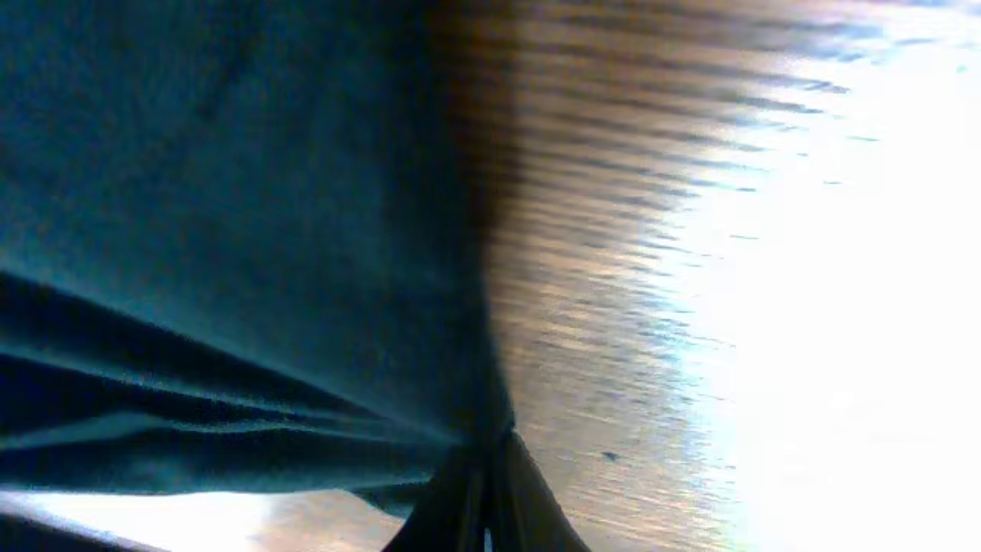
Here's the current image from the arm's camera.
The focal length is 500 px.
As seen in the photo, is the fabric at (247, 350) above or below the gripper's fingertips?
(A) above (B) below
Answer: A
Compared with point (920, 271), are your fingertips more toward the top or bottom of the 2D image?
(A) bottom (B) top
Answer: A
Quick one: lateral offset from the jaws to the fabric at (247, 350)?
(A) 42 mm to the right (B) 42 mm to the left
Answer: B
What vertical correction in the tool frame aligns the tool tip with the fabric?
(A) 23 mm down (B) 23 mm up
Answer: B
